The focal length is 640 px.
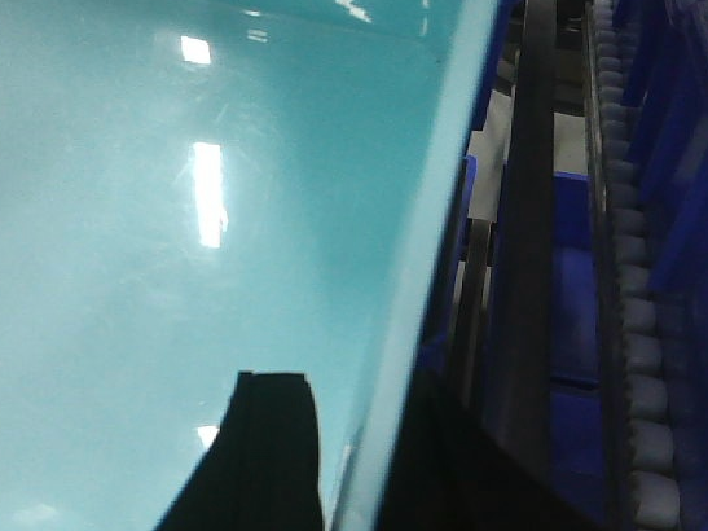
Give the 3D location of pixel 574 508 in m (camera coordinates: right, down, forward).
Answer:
(0.025, 0.027, 0.074)

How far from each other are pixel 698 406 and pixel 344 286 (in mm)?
276

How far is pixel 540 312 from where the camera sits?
1.423 feet

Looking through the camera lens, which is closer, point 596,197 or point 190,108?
point 190,108

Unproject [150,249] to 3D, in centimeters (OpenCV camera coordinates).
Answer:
(-6.4, -0.5, 20.0)

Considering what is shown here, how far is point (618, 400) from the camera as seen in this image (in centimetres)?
42.8

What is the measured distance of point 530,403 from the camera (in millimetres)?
381

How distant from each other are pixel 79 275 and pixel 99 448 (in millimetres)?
53

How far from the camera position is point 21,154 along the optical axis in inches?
7.84

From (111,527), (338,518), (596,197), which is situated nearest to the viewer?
(338,518)

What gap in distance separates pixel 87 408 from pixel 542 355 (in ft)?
0.965

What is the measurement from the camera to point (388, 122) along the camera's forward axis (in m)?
0.219

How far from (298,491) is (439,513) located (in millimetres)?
17

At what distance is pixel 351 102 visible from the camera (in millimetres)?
217

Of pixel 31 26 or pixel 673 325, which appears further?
pixel 673 325

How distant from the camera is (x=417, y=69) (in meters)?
0.222

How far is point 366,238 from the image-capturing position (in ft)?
0.691

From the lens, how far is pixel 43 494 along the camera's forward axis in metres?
0.183

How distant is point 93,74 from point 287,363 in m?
0.110

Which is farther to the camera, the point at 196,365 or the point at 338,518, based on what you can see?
the point at 196,365

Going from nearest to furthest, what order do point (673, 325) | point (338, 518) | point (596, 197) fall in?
point (338, 518) < point (673, 325) < point (596, 197)

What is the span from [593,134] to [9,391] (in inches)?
22.76

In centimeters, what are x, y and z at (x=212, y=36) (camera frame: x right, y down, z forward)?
(-4.6, -7.4, 20.4)
